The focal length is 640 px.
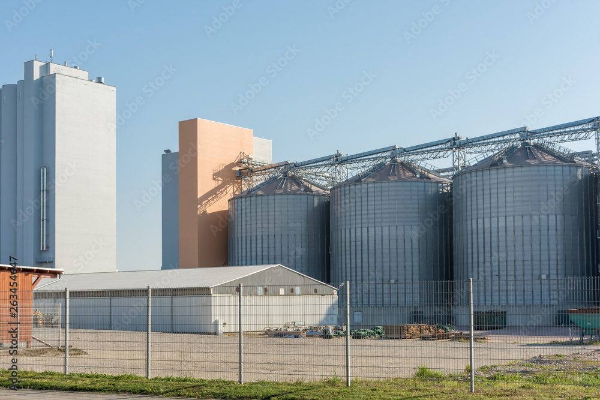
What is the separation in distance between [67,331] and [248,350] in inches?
388

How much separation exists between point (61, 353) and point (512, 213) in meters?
40.3

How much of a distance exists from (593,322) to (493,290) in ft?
70.0

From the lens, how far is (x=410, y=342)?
2806 cm

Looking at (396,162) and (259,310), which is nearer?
(259,310)

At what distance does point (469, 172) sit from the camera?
58.0 m

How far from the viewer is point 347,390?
14898 millimetres

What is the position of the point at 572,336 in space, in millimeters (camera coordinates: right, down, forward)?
(8052, 4022, 19016)

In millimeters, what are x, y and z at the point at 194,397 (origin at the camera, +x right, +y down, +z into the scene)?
(-2453, 4598, 15000)

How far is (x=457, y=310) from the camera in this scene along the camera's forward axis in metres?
18.9

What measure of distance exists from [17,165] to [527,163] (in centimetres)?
5676

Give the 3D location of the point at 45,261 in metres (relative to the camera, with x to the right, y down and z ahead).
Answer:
(-29.12, 7.08, 73.81)

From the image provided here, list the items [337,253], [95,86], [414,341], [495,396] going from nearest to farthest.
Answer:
[495,396] → [414,341] → [337,253] → [95,86]

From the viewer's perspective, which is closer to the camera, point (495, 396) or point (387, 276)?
point (495, 396)

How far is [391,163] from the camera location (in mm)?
65938

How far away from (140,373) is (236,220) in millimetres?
53303

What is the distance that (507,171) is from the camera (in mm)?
55406

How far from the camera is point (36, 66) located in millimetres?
76062

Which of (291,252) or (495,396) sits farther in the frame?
(291,252)

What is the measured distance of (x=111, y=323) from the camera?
36625 millimetres

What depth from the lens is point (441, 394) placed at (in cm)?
1434

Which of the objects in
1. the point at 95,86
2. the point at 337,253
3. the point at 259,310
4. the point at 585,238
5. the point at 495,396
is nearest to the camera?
the point at 495,396

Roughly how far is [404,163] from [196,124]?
2570 cm
